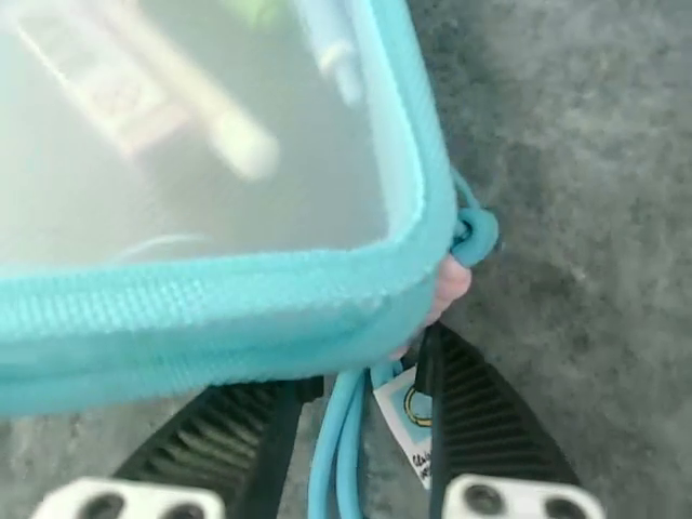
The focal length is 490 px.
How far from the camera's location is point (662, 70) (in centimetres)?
13.6

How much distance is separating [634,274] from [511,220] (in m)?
0.04

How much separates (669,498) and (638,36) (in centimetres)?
12.5

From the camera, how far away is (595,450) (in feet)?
0.42

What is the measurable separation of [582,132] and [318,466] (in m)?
0.12

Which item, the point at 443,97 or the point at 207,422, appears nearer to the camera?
the point at 207,422

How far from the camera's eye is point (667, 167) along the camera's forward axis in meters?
0.13

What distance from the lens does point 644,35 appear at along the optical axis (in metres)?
0.14

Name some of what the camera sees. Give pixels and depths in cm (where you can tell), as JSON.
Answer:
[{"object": "small tag", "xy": [410, 415], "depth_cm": 13.5}, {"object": "pouch", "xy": [163, 162]}]

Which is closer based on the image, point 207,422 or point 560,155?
point 207,422

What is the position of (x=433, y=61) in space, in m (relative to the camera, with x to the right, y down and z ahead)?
(0.023, -0.061, 0.150)

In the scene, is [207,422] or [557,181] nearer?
[207,422]

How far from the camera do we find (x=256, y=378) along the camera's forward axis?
0.338 feet

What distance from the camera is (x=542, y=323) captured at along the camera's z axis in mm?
135

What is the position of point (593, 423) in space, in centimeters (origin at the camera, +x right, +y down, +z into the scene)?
(6.3, 4.3, 13.0)

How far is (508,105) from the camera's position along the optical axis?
144 millimetres

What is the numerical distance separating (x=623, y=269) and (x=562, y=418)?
44 mm

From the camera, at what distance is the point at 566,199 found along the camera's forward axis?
0.14m
